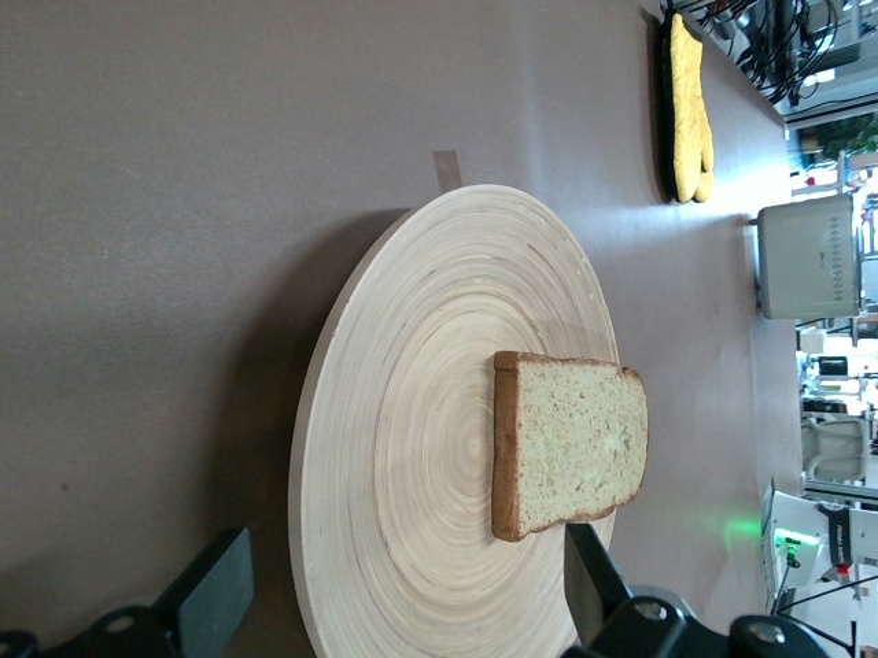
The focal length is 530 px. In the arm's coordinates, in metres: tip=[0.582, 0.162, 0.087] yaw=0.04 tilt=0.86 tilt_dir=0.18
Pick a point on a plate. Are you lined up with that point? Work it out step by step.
Plate: pixel (413, 453)
Spot straight below the gripper: (309, 504)
Error right in the picture ~ 0.082 m
Error up in the picture ~ 0.003 m
Picture right, in the arm's axes = (cos(yaw), sin(yaw)) = (cos(0.04), sin(0.04)) = (0.999, 0.040)
Picture up, in the arm's axes = (-sin(yaw), cos(yaw)) = (-0.040, 0.999)
Move = error right * picture right + error up * picture up = 0.082 * (0.999, 0.040) + 0.003 * (-0.040, 0.999) = (0.082, 0.006) m
Target = tip + move = (0.582, 0.162) + (0.082, 0.006) = (0.664, 0.168) m
Length of the move = sqrt(0.082**2 + 0.006**2) = 0.082 m
Lined up (within 0.02 m)? 0.082 >= 0.02, so no
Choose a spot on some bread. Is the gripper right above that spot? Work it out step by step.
Bread: pixel (568, 442)
Spot straight below the gripper: (309, 504)
Error right in the picture ~ 0.203 m
Error up in the picture ~ -0.006 m, after correcting for the viewing angle (in raw pixels, the point is above the landing spot)
Picture right, in the arm's axes = (cos(yaw), sin(yaw)) = (cos(0.04), sin(0.04)) = (0.999, 0.040)
Picture up, in the arm's axes = (-sin(yaw), cos(yaw)) = (-0.040, 0.999)
Move = error right * picture right + error up * picture up = 0.203 * (0.999, 0.040) + (-0.006) * (-0.040, 0.999) = (0.203, 0.002) m
Target = tip + move = (0.582, 0.162) + (0.203, 0.002) = (0.785, 0.164) m
Length of the move = sqrt(0.203**2 + 0.002**2) = 0.203 m
Lined up (within 0.02 m)? 0.203 >= 0.02, so no
